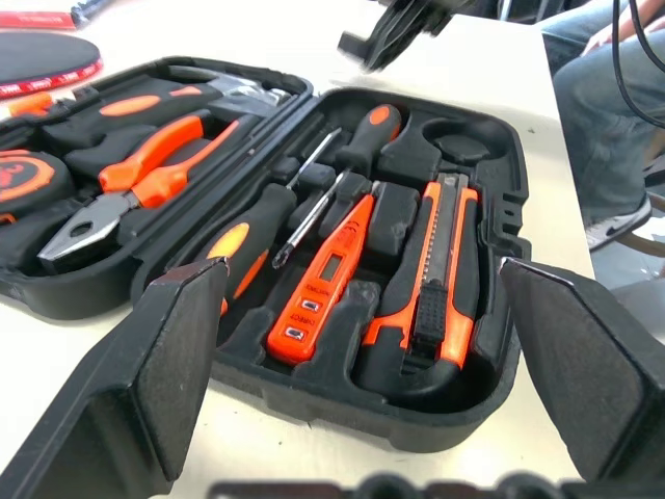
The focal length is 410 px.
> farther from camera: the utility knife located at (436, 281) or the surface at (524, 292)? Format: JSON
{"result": "utility knife located at (436, 281)"}
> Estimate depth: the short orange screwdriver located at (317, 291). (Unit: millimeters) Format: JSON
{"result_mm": 166}
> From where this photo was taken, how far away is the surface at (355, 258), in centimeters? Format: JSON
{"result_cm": 18.5}
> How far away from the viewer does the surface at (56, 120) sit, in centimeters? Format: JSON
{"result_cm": 24.8}
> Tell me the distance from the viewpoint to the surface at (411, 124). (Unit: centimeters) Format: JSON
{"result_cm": 28.1}
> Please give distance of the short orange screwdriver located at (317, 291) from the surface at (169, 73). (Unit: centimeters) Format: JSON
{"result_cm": 26.6}
